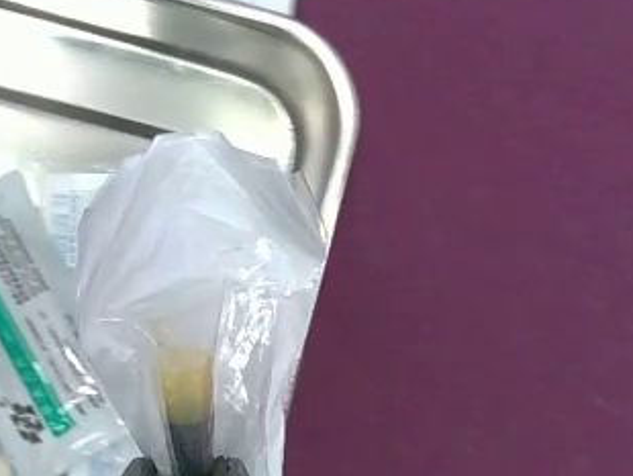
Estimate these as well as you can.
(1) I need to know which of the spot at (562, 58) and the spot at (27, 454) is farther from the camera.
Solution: spot at (562, 58)
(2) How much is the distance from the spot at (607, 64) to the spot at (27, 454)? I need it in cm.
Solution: 24.5
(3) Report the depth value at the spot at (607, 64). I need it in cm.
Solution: 30.6
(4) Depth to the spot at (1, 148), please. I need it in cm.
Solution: 25.7
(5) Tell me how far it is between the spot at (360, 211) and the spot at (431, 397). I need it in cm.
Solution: 7.1
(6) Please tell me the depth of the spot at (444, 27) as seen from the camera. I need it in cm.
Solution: 29.2
